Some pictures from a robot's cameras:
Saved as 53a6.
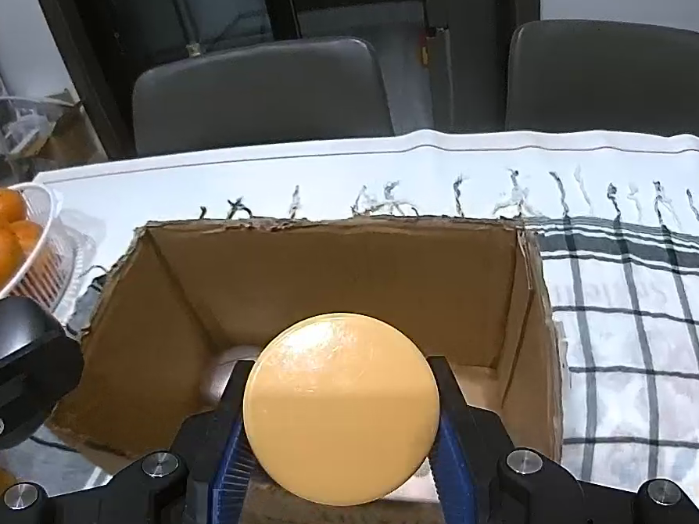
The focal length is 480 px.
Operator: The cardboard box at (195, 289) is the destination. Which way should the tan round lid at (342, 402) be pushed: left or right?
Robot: Left
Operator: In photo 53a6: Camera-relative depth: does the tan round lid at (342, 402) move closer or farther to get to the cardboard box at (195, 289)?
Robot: Farther
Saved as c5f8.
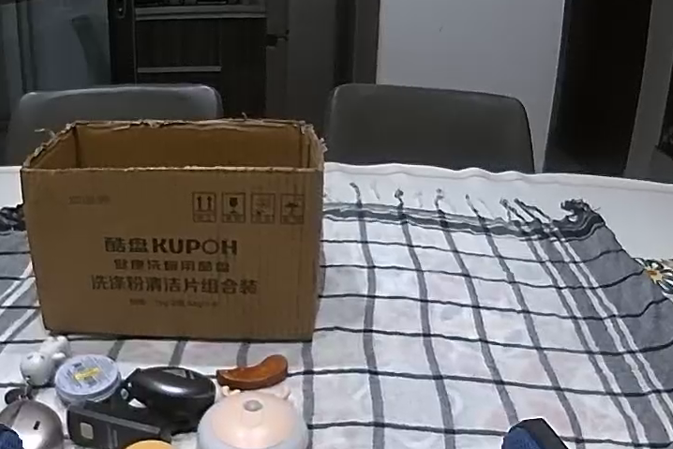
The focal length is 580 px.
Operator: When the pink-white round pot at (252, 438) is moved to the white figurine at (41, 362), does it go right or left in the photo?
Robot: Left
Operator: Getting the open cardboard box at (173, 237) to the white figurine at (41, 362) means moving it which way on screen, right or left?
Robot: Left
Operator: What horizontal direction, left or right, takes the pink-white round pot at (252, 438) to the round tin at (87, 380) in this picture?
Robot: Left
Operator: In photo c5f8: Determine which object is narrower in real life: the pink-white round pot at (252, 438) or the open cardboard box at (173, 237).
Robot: The pink-white round pot
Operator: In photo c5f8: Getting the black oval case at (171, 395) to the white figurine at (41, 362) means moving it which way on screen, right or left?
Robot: Left
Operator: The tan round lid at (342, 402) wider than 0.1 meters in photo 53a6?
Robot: No
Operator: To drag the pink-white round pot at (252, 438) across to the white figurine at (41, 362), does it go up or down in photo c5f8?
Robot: Up
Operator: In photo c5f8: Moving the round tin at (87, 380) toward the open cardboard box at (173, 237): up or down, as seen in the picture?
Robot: Up
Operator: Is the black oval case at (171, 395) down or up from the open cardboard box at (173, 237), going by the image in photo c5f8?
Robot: Down
